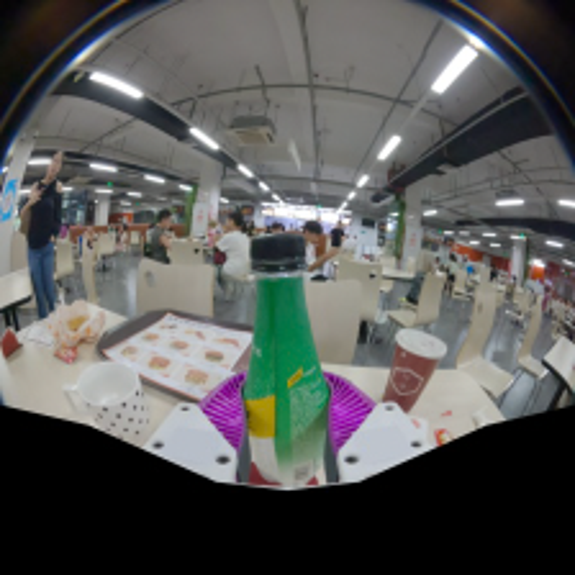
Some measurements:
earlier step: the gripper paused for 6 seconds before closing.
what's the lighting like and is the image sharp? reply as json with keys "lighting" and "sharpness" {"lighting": "bright overhead strip lights", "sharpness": "a bit soft"}
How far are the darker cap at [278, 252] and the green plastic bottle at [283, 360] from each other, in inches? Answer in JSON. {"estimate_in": 1.8}
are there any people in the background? yes, several
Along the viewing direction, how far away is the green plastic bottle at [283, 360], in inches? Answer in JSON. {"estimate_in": 3.7}
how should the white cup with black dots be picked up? by its handle or sides, kept upright
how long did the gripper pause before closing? it paused for 6 seconds.
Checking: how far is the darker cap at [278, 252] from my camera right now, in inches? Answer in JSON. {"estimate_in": 3.7}
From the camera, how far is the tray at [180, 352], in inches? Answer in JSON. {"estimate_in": 15.7}
